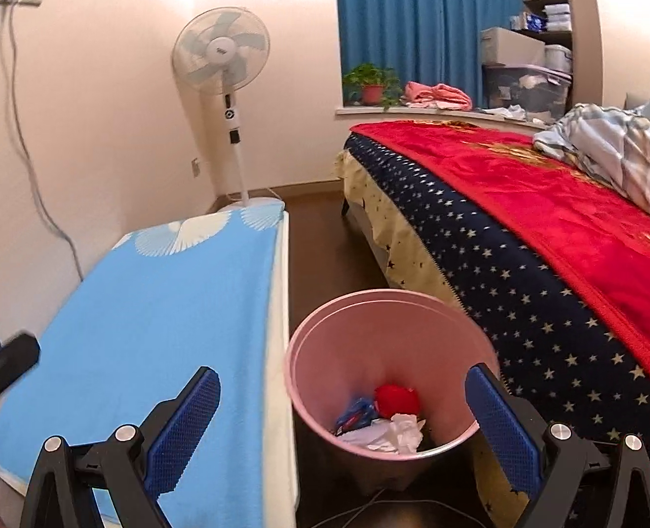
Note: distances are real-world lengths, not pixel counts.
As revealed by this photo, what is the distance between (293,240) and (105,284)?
0.90 meters

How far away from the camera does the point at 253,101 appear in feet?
4.81

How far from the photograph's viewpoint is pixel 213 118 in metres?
1.49

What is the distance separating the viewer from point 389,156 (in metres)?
0.67

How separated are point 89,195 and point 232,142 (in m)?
0.93

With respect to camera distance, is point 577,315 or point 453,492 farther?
point 453,492

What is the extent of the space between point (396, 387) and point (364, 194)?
0.62 metres

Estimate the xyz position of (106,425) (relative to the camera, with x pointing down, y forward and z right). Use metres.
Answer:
(0.176, 0.242, -0.255)

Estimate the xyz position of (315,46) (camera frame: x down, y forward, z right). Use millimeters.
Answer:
(-1192, 1342, -71)

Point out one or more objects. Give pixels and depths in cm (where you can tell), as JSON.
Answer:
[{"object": "blue wrapper", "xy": [353, 414], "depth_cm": 47.4}, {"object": "bed", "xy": [563, 238], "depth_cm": 25.1}, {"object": "striped quilt", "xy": [647, 144]}, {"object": "pink waste bin", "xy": [381, 302], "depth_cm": 42.8}, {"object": "white cable", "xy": [338, 526]}, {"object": "standing fan", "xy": [221, 51], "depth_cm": 101.3}]

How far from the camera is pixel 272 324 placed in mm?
371

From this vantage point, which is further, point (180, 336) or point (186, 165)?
point (186, 165)

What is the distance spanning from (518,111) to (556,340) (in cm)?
222.6

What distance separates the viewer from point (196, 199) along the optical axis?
1.37 m

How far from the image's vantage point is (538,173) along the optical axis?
18.12 inches

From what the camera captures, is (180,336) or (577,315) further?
(180,336)

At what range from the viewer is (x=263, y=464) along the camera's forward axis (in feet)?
0.71

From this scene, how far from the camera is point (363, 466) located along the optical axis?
265 mm
